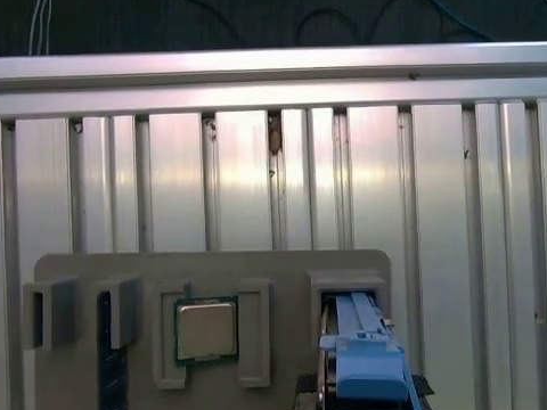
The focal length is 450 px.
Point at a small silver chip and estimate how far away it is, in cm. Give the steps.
Position in the image: (206, 322)
Endpoints: (205, 300), (207, 359)
Span in the image = √((207 - 205)² + (359 - 300)²) = 59 px
Real span ≈ 3.3 cm
Distance = focal length · real span / span in the image = 450 · 3.3 / 59 = 25.2 cm
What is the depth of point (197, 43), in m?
1.121
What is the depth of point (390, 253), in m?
0.276
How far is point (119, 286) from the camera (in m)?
0.244
